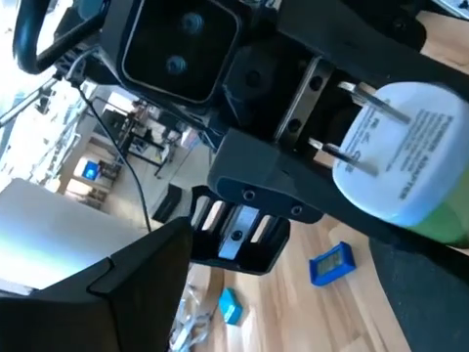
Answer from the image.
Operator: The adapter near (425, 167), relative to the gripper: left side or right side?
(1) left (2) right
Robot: (2)
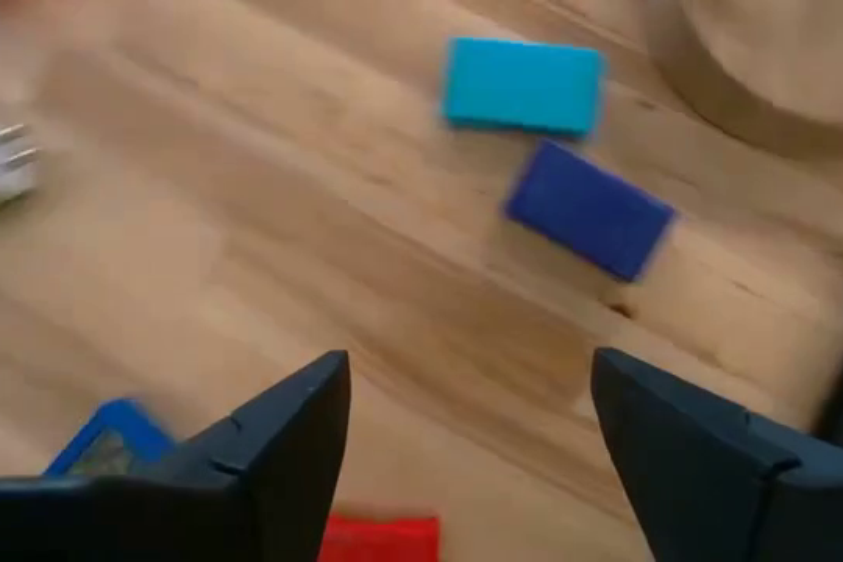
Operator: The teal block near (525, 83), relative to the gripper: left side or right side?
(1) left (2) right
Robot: (2)
